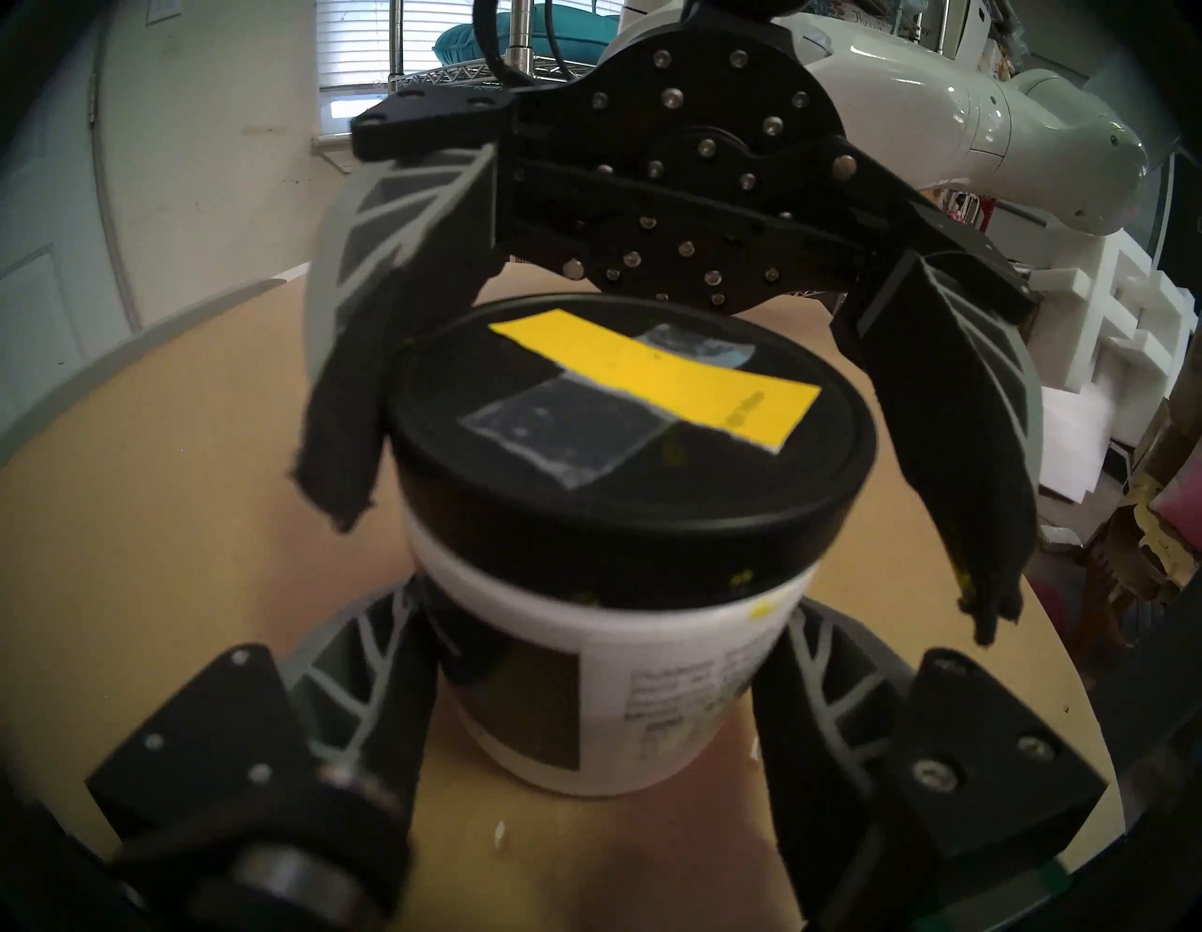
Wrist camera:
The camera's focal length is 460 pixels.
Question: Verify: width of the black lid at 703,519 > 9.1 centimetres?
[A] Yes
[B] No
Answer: B

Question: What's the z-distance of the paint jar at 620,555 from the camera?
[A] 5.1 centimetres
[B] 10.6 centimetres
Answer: A

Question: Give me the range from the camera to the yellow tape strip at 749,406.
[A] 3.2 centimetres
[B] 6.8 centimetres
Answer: B

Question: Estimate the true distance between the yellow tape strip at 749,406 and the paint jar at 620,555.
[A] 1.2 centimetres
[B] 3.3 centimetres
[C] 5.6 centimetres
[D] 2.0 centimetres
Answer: B

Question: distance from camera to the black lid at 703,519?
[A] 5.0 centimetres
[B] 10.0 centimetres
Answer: A

